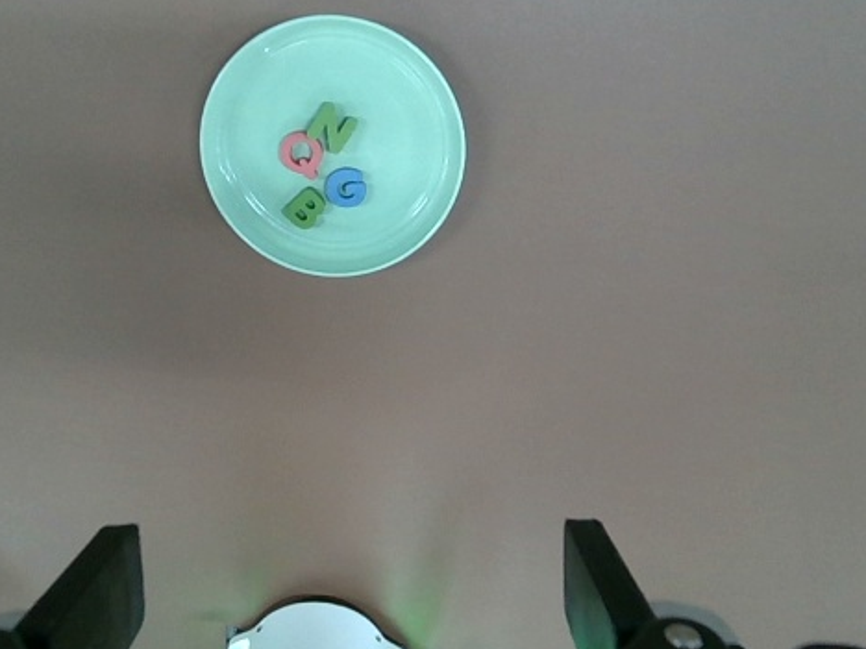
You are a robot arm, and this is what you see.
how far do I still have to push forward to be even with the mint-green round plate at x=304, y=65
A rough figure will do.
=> About 39 centimetres.
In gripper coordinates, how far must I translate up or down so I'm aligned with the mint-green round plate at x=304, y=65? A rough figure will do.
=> It's 17 centimetres up.
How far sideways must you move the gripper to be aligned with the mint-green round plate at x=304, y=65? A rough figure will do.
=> 6 centimetres left or so.
